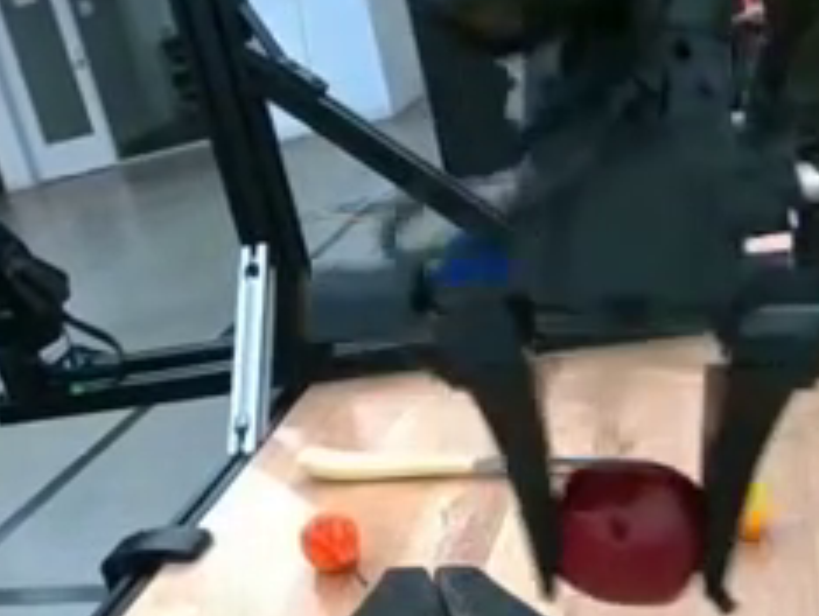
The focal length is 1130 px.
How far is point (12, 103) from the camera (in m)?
5.009
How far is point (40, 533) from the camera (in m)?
2.827
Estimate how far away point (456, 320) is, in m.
0.307
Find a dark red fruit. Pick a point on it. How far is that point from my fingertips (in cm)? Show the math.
Where the fingertips would meet: pixel (425, 612), depth ≈ 10.9 cm
Dark red fruit: pixel (635, 512), depth ≈ 31.3 cm
Ahead = object depth - fingertip depth = 31.3 - 10.9 = 20.4 cm
Right of the fingertips ≈ 7.8 cm
Down from the fingertips ≈ 0.7 cm
Total distance = √(ahead² + right² + down²) = √(20.4² + 7.8² + 0.7²) = 21.9 cm
